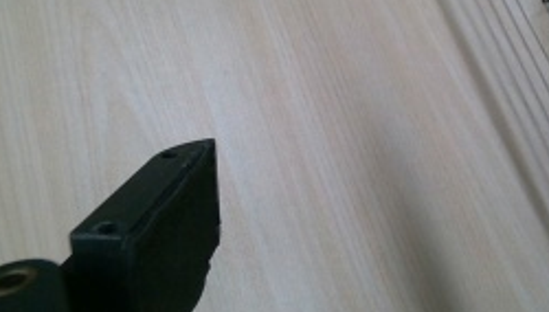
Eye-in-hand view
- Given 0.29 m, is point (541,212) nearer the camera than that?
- Yes.
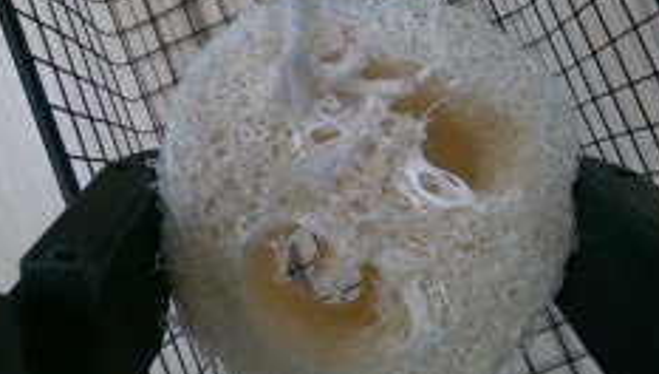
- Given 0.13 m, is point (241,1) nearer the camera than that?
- No.
